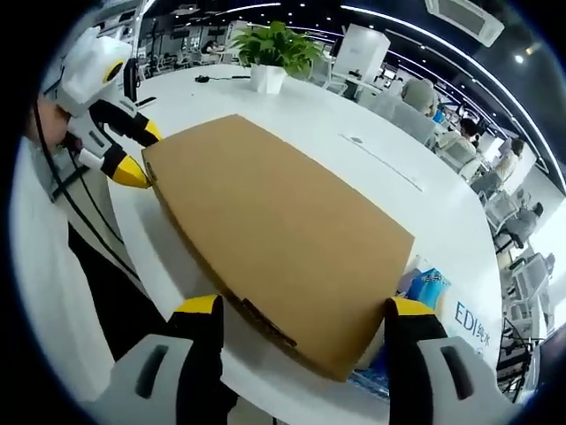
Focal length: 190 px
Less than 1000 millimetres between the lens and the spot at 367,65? Nope
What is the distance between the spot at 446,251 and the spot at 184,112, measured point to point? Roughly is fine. Measured point to point, the spot at 446,251 and the spot at 184,112 are 776 millimetres apart.
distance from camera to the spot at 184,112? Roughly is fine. The camera's distance to the spot at 184,112 comes out to 419 millimetres.
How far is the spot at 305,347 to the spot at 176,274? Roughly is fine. As the crow flies, the spot at 305,347 to the spot at 176,274 is 168 millimetres.
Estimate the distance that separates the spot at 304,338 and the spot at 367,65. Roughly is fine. The 3D distance between the spot at 304,338 and the spot at 367,65 comes to 5455 millimetres.
